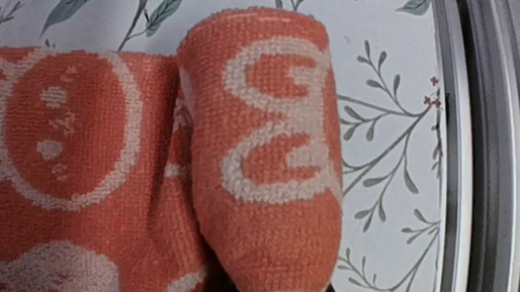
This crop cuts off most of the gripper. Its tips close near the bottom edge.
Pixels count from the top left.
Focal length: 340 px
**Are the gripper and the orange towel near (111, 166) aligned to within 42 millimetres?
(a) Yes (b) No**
(b) No

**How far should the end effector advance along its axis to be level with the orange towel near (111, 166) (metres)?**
0.011 metres.

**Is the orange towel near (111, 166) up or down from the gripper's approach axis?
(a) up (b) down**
(a) up

